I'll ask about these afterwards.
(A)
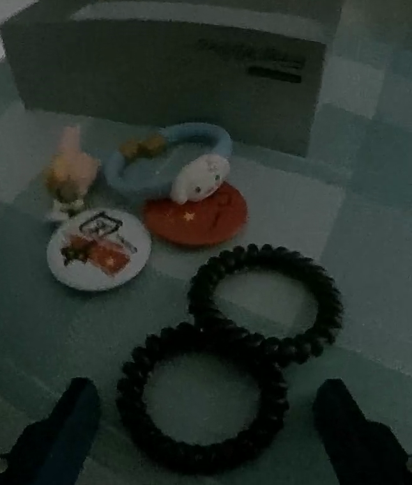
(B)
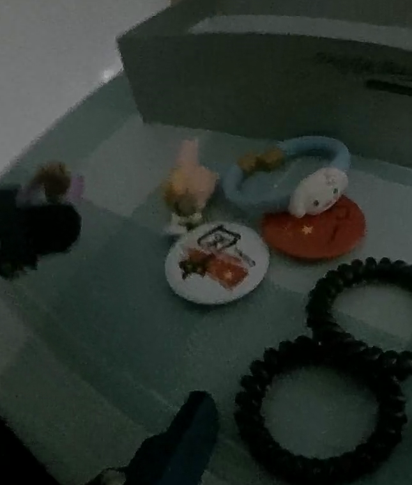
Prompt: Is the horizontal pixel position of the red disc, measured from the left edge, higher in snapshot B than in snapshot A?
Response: yes

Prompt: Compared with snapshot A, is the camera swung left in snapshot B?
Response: yes

